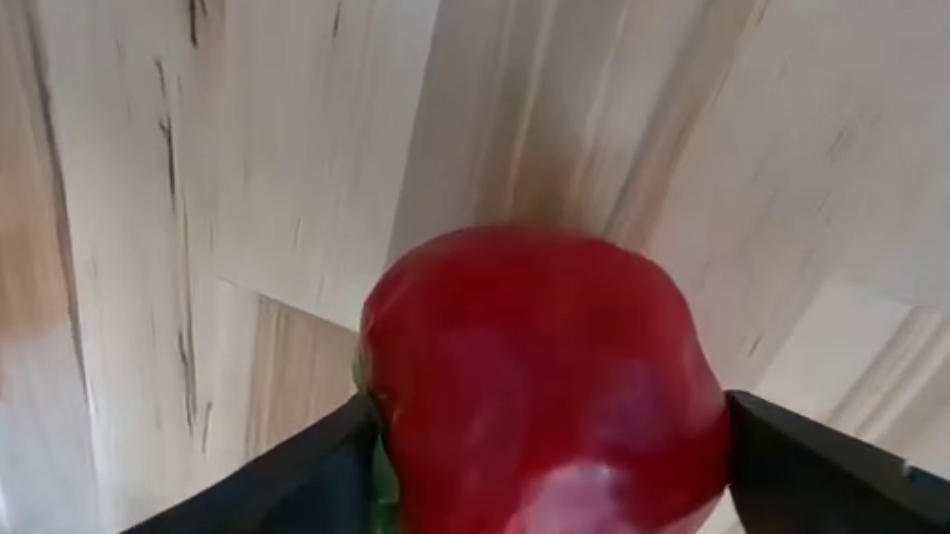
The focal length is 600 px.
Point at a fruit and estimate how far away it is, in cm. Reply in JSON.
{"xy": [542, 425], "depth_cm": 8.1}
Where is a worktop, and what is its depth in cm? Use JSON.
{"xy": [832, 147], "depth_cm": 10.8}
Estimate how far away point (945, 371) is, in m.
0.122
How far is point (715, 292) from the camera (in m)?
0.125
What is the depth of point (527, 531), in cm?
8.2
